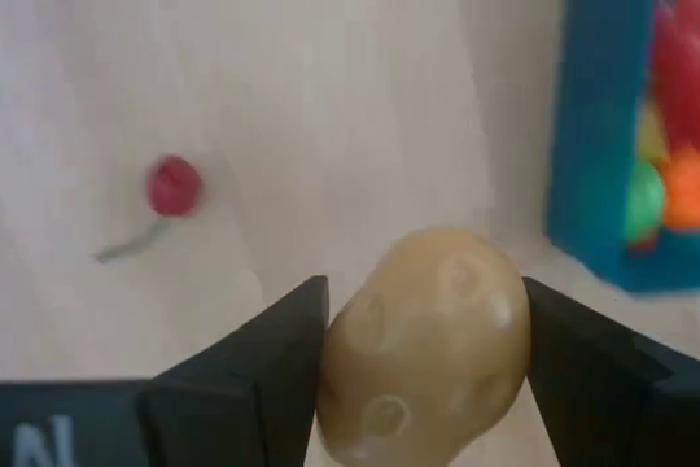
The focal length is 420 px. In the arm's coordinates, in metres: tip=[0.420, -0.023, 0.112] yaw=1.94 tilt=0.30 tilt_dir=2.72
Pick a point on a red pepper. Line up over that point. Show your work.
Red pepper: at (692, 71)
Going straight down, the gripper lands at: (425, 302)
Gap right in the image ≈ 0.144 m
Gap up in the image ≈ 0.078 m
Image right, in the arm's axes = (cos(yaw), sin(yaw)) = (cos(1.94), sin(1.94)) = (-0.361, 0.933)
Image up, in the arm's axes = (-sin(yaw), cos(yaw)) = (-0.933, -0.361)
Move = gap right · image right + gap up · image up = 0.144 · (-0.361, 0.933) + 0.078 · (-0.933, -0.361) = (-0.125, 0.106) m
Target = tip + move = (0.420, -0.023) + (-0.125, 0.106) = (0.295, 0.083) m
Length of the move = √((-0.125)² + 0.106²) = 0.164 m
Lined up to begin with (within 0.02 m)? 0.164 ≥ 0.02, so no
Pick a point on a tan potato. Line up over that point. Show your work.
Tan potato: at (428, 348)
Going straight down, the gripper lands at: (425, 302)
Gap right in the image ≈ -0.008 m
Gap up in the image ≈ 0.000 m
Image right, in the arm's axes = (cos(yaw), sin(yaw)) = (cos(1.94), sin(1.94)) = (-0.361, 0.933)
Image up, in the arm's axes = (-sin(yaw), cos(yaw)) = (-0.933, -0.361)
Move = gap right · image right + gap up · image up = -0.008 · (-0.361, 0.933) + 0.000 · (-0.933, -0.361) = (0.003, -0.007) m
Target = tip + move = (0.420, -0.023) + (0.003, -0.007) = (0.423, -0.030) m
Length of the move = √(0.003² + (-0.007)²) = 0.008 m
Lined up to begin with (within 0.02 m)? 0.008 < 0.02, so yes
